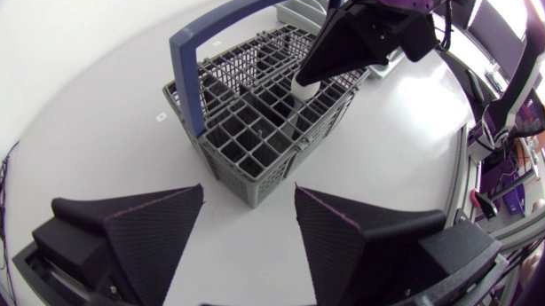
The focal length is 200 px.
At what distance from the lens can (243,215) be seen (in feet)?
0.828

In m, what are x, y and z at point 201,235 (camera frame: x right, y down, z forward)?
(-0.089, 0.108, 0.234)

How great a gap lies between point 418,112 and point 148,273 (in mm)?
525

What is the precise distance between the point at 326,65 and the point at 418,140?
33.3cm

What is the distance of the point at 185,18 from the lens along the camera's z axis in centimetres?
48.0

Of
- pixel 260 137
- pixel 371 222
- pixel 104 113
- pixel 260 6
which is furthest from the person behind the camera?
pixel 104 113

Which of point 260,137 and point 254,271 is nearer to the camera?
point 260,137

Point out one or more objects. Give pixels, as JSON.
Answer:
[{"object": "basket", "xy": [251, 162]}]

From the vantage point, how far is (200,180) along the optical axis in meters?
0.268

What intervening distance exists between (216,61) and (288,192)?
192mm

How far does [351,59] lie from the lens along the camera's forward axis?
0.427ft

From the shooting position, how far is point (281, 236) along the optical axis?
0.245 m

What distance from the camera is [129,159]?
26.7cm

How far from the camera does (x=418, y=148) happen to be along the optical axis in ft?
1.083

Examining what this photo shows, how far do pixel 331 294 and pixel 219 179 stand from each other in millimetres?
231

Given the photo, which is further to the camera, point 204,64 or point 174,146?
point 174,146

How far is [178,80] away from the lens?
0.376 ft

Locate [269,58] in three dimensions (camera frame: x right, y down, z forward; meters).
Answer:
(-0.003, -0.111, 0.220)
